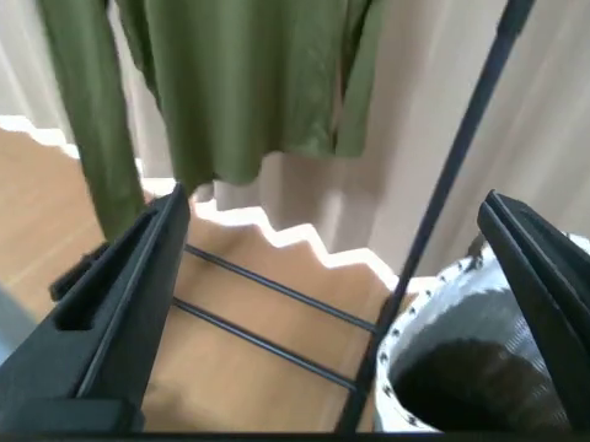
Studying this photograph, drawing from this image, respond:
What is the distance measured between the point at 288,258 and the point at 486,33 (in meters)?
0.659

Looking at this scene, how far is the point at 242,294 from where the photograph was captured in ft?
3.159

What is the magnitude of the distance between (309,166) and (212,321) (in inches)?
17.28

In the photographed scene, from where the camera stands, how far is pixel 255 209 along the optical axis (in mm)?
1160

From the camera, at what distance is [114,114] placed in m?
0.589

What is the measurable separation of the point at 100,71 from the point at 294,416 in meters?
0.677

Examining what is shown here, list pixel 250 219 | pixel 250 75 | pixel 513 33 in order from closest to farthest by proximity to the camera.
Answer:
1. pixel 513 33
2. pixel 250 75
3. pixel 250 219

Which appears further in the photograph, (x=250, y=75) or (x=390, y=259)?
(x=390, y=259)

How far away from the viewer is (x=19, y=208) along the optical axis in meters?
1.109

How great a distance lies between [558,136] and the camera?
0.774 m

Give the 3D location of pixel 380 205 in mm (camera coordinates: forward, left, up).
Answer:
(1030, -221, 40)

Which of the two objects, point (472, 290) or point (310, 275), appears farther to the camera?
point (310, 275)

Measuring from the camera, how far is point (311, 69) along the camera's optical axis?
665 mm

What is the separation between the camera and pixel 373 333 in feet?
2.965

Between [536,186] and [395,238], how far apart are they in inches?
14.11

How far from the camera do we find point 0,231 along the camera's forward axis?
3.447 ft

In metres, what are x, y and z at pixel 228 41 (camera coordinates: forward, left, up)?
(0.571, 0.095, 0.256)

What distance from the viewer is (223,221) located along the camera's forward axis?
1.123 meters

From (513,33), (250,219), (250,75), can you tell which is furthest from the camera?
(250,219)

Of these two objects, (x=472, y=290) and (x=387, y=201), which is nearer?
(x=472, y=290)

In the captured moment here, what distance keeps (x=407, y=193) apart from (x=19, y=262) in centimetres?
96.1

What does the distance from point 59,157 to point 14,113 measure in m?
0.220

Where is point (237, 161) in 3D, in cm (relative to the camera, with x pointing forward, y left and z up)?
(68.2, 9.6, 10.1)
